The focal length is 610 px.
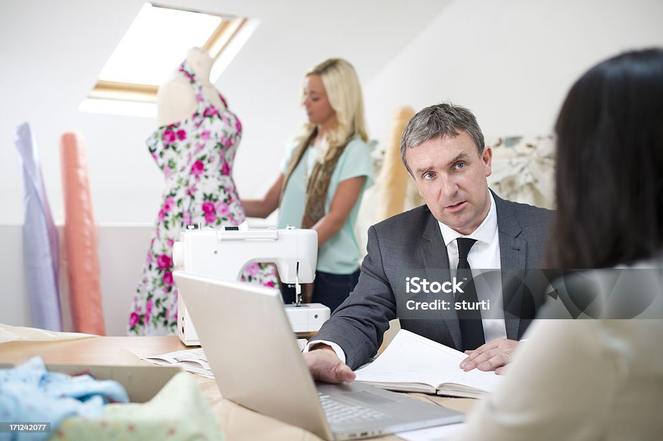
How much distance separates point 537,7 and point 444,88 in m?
0.74

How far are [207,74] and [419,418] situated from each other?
2090 millimetres

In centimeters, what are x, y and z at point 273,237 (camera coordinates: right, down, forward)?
(-16, 5, 171)

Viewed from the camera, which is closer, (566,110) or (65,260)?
(566,110)

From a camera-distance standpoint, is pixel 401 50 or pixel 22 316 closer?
pixel 22 316

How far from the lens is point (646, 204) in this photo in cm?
61

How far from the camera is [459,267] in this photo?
1.54m

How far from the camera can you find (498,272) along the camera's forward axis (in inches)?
59.9

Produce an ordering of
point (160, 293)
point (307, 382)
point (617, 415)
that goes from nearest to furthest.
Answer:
point (617, 415) → point (307, 382) → point (160, 293)

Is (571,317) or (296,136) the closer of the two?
(571,317)

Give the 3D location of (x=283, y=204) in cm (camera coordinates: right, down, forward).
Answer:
(-23, -7, 288)

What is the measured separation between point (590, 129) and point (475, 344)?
2.98 feet

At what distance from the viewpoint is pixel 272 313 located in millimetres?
760

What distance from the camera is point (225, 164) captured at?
8.76ft

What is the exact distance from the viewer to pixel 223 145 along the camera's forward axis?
2609 mm

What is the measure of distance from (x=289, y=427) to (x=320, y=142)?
214 cm

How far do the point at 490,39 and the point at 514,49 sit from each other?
201mm

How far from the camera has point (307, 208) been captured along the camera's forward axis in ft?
9.02

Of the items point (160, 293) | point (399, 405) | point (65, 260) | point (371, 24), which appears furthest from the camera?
point (371, 24)

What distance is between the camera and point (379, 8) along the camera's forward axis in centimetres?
369

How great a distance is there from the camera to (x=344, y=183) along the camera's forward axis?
2684 millimetres

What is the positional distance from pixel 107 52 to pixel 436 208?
2603 millimetres

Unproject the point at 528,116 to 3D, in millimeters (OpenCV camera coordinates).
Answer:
(1044, -548, 3225)
